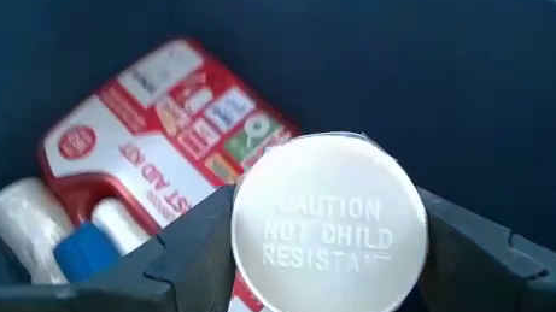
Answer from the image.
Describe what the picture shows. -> A dark gripper holds a container by its round white lid, which is embossed with a caution, above a red and white first aid kit and some white and blue items on a dark surface.
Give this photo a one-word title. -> Caution
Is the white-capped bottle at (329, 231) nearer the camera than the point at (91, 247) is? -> Yes
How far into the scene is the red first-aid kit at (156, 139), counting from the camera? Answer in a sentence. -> Along the camera's viewing axis, the red first-aid kit at (156, 139) is 31.5 cm out.
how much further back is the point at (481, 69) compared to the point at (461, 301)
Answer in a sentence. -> The front-to-back separation from the point at (461, 301) back to the point at (481, 69) is 10.4 cm.
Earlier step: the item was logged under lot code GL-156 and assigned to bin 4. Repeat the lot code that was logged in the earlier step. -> The lot code logged was GL-156.
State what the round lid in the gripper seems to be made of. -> It seems to be made of white plastic.
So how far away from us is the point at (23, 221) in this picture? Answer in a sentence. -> The camera is separated from the point at (23, 221) by 28.9 cm.
